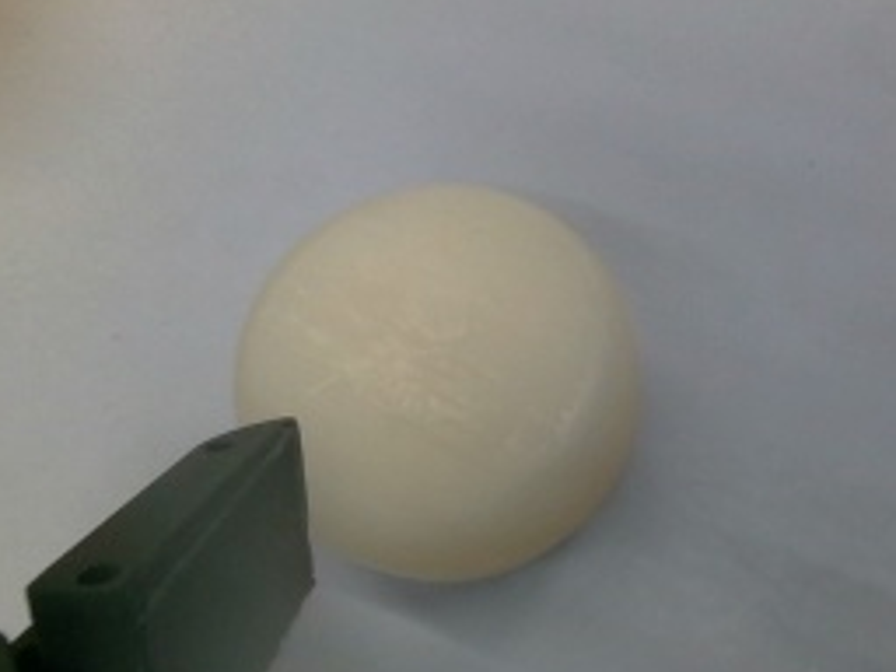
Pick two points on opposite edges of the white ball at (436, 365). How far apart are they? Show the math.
Actual span ≈ 6.4 cm
Edge pixels: (348, 216), (545, 547)
Span in the image = √((545 − 348)² + (547 − 216)²) = 385 px
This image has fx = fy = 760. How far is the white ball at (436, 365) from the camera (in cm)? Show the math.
Distance = focal length × actual span ÷ span in the image = 760 × 6.4 ÷ 385 = 12.6 cm
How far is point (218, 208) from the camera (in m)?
0.173
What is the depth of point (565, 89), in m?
0.176
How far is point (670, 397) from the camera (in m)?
0.153
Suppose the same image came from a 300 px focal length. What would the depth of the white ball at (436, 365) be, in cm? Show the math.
Distance = focal length × actual span ÷ span in the image = 300 × 6.4 ÷ 385 = 5.0 cm
